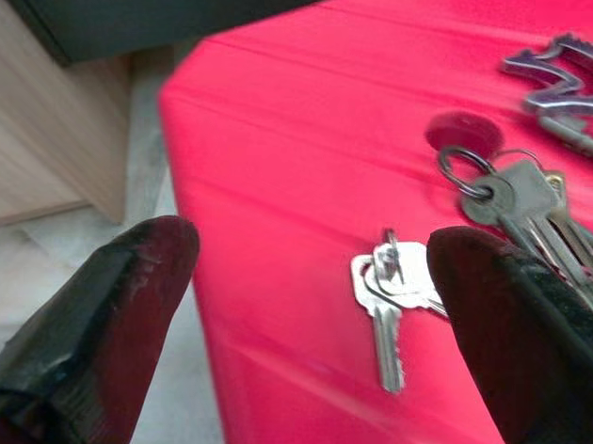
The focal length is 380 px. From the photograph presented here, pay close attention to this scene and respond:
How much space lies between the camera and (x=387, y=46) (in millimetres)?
198

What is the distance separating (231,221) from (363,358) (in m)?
0.072

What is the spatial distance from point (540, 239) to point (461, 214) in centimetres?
2.7

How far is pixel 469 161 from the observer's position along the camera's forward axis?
15.7 centimetres

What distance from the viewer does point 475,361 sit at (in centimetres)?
8.1

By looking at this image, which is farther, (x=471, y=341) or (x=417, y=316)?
(x=417, y=316)

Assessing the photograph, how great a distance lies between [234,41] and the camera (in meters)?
0.213

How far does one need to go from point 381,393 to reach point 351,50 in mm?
166

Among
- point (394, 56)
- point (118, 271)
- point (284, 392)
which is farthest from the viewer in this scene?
point (394, 56)

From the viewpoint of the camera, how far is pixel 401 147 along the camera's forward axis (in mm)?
164

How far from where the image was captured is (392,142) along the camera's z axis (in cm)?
16.6

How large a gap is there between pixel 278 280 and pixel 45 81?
0.579m

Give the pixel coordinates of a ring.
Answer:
[491,168]

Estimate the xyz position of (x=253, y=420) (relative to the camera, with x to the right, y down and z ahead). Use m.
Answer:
(-0.013, 0.062, 0.118)

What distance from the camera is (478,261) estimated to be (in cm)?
8.0

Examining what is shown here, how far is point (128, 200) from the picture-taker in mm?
721

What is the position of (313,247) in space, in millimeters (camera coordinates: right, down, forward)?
(6, 10, 143)

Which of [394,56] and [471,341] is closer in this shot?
[471,341]
